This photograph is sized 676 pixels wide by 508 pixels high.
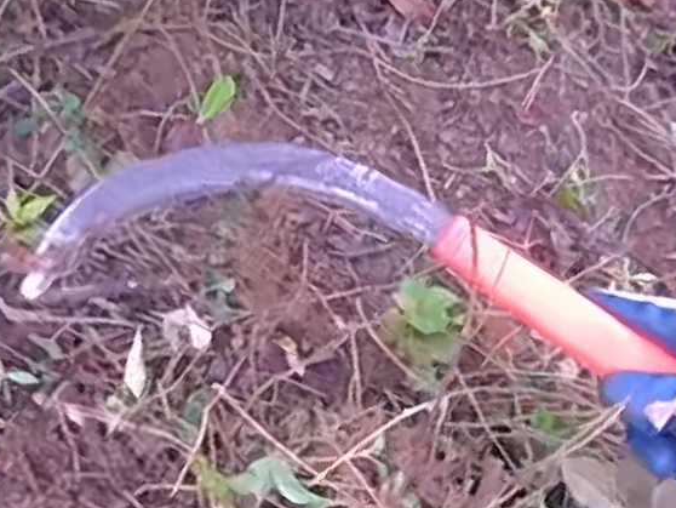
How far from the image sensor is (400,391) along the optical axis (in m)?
0.514

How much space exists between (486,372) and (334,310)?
0.094 meters

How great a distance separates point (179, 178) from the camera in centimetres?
42.4

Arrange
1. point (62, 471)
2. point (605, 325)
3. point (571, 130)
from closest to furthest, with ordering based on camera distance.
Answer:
point (605, 325) < point (62, 471) < point (571, 130)

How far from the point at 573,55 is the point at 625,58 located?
0.037 metres

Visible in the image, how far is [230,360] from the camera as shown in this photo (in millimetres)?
495

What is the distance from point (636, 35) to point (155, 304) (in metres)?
0.359

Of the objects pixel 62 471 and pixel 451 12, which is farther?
pixel 451 12

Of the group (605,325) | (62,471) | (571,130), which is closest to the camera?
(605,325)

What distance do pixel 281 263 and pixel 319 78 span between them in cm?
12.2

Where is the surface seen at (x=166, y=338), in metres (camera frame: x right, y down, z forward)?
(-0.091, 0.046, 0.494)

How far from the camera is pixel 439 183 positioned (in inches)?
21.96

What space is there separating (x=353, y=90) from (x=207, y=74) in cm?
8.8

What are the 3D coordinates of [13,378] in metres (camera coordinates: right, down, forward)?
(-0.165, 0.064, 0.476)

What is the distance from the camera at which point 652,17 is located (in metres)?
0.597

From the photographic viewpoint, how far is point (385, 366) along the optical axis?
0.522m

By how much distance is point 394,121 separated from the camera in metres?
0.560

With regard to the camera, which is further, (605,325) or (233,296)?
(233,296)

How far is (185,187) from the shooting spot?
0.422 meters

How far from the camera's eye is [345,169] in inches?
16.48

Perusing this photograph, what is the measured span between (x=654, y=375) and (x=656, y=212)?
218 mm

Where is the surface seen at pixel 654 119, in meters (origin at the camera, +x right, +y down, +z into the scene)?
(0.214, -0.091, 0.593)
